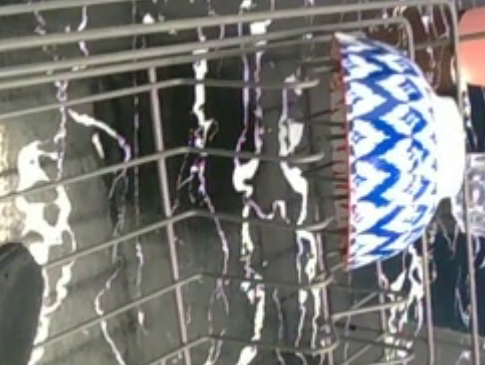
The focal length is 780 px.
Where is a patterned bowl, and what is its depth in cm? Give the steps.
Location: (391, 171)
Opposite edges: (395, 50), (404, 249)
Apparent size = √((404 − 395)² + (249 − 50)²) = 199 px
True size ≈ 9.0 cm
Distance from the camera = focal length × true size / apparent size = 780 × 9.0 / 199 = 35.3 cm
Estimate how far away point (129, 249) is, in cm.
36.3
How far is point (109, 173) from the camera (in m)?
0.353
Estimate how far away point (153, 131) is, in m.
0.371
